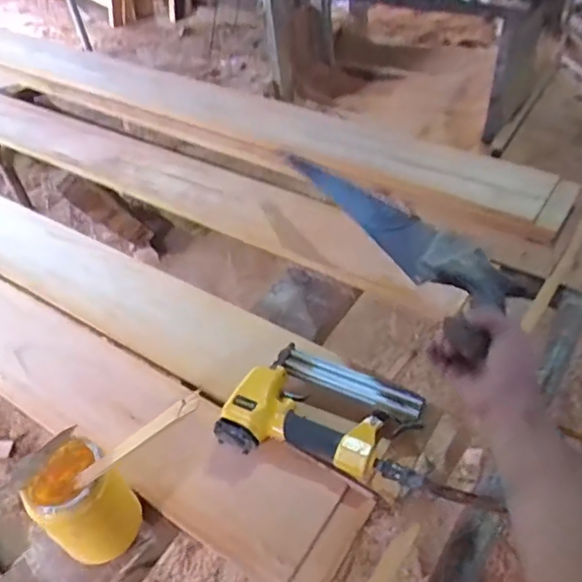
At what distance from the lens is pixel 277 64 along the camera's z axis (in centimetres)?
244.0

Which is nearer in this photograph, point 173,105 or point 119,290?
point 119,290

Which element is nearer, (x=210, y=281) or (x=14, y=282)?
(x=14, y=282)

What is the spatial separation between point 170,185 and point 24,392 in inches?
20.15

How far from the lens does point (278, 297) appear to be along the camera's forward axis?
920mm

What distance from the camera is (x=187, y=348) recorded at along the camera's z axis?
0.86m

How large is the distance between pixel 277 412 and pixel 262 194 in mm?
488

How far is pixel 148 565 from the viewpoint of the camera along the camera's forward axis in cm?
67.4

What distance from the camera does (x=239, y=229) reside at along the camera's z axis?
1.06 meters

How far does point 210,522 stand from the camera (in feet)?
2.15

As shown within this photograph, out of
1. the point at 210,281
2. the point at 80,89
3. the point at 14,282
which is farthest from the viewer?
the point at 210,281

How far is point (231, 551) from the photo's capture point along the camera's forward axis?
0.64m

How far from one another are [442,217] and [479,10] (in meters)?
1.65

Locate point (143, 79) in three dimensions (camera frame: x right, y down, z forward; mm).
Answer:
(-354, -508, 1323)

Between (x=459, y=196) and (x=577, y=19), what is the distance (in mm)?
1605

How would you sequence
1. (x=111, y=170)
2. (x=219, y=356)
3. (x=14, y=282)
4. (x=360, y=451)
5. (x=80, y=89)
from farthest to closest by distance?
(x=80, y=89)
(x=111, y=170)
(x=14, y=282)
(x=219, y=356)
(x=360, y=451)

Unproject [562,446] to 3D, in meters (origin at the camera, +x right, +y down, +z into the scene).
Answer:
(0.247, 0.141, 0.501)

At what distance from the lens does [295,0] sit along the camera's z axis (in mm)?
2297

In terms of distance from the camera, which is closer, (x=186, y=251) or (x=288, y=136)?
(x=288, y=136)

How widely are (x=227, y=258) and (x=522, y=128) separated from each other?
1.20 m

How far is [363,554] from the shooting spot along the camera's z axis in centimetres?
136.3

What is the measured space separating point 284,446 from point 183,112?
2.898 ft

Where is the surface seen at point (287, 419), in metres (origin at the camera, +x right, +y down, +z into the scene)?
(-0.004, 0.161, 0.692)
